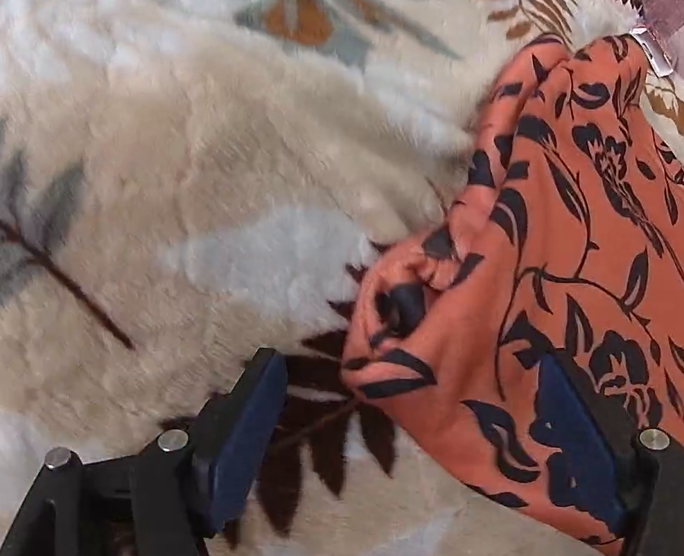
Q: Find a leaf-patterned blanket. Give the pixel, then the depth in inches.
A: x=134, y=197, 4.6 inches
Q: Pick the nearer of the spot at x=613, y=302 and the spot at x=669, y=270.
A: the spot at x=613, y=302
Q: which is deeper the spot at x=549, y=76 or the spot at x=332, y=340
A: the spot at x=549, y=76
